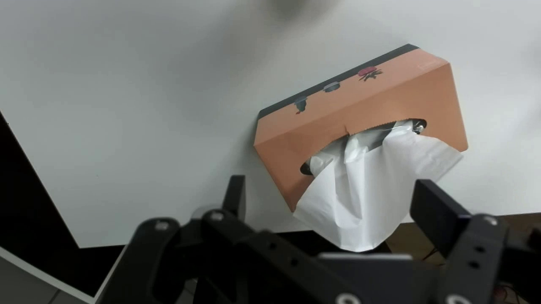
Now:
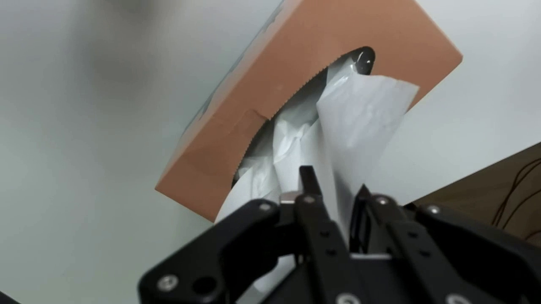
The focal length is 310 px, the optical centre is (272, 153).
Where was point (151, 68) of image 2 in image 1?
[264, 60]
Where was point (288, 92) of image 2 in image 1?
[369, 125]
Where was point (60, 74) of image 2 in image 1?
[199, 35]
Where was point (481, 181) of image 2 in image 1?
[411, 240]
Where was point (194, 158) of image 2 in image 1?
[292, 137]
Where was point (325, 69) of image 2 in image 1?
[395, 121]
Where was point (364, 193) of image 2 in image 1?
on the gripper
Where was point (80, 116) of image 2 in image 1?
[194, 68]
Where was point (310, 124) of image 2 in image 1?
[370, 148]
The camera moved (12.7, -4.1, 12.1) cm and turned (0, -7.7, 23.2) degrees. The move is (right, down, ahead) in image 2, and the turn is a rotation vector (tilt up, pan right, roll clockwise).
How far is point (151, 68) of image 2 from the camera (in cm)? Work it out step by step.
In image 1: (264, 60)
Lens distortion: small
Without the rotation = (264, 60) rotated by (0, 7.7, -23.2) degrees = (269, 63)
Parallax in x = 269 − 151 = 118 px
Pixels from centre = 269 − 272 = -3 px
Depth = (focal length × move right − pixels from centre × move ahead) ÷ parallax = (310 × 12.7 − (-3) × 12.1) ÷ 118 = (3937 − (-36.3)) ÷ 118 = 3973.3 ÷ 118 = 33.7 cm
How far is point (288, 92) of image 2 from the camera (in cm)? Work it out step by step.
In image 1: (369, 125)
Lens distortion: small
Without the rotation = (369, 125) rotated by (0, 7.7, -23.2) degrees = (396, 77)
Parallax in x = 396 − 288 = 108 px
Pixels from centre = 396 − 272 = 124 px
Depth = (focal length × move right − pixels from centre × move ahead) ÷ parallax = (310 × 12.7 − 124 × 12.1) ÷ 108 = (3937 − 1500.4) ÷ 108 = 2436.6 ÷ 108 = 22.6 cm
